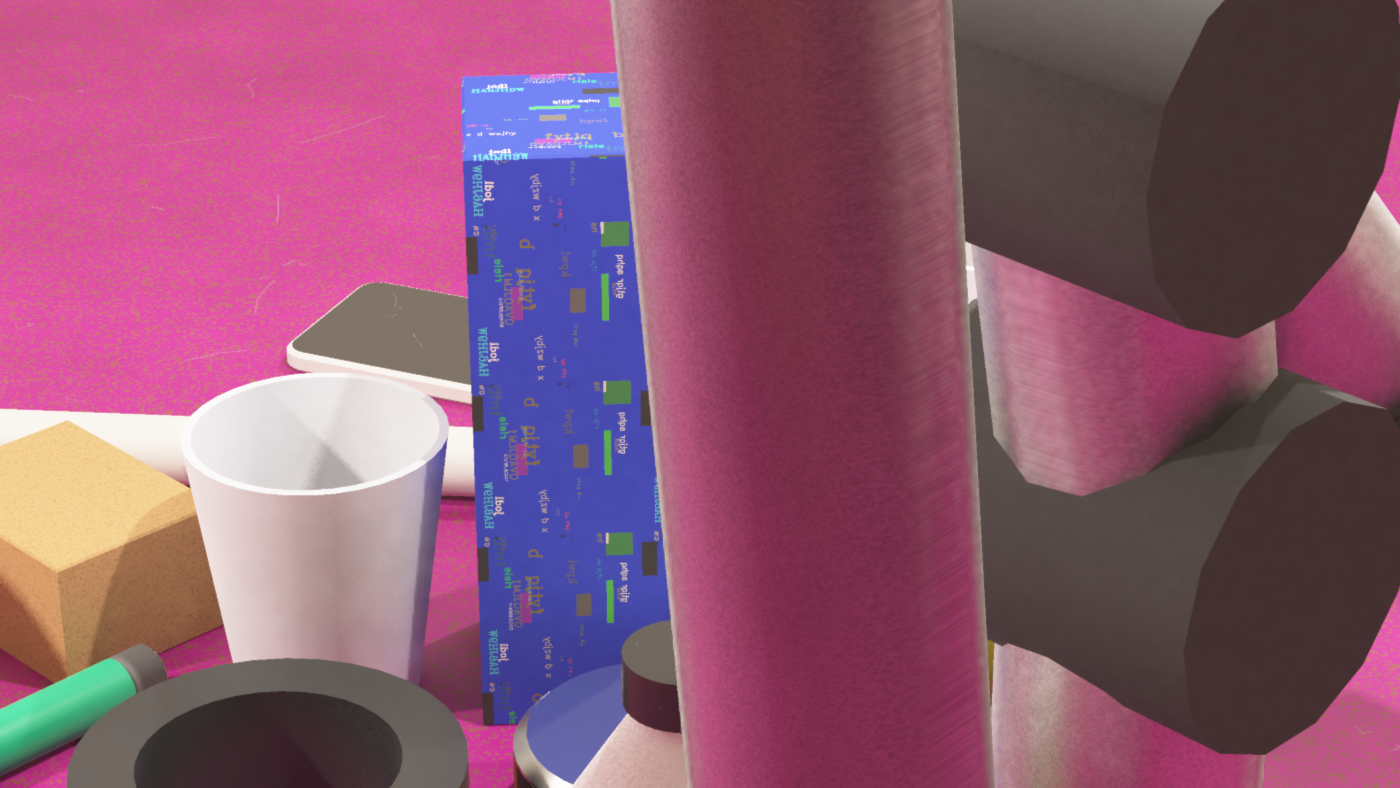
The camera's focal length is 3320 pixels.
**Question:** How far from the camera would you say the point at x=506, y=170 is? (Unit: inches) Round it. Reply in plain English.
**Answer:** That's 38 inches.

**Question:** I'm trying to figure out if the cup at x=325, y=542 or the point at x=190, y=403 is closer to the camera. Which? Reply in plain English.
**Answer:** The cup at x=325, y=542 is closer to the camera.

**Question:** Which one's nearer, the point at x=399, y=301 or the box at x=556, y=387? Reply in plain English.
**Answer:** The closer one is the box at x=556, y=387.

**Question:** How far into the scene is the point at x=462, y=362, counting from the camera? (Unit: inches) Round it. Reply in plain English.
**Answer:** Approximately 50 inches.

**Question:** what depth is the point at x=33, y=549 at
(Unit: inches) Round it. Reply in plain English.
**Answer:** Depth: 42 inches.

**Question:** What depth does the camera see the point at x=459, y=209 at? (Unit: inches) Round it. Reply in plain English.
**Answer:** I'd say 56 inches.

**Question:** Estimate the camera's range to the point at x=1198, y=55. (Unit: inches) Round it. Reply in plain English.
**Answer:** Looks like 26 inches.

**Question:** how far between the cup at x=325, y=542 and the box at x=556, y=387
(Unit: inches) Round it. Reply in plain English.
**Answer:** About 3 inches.

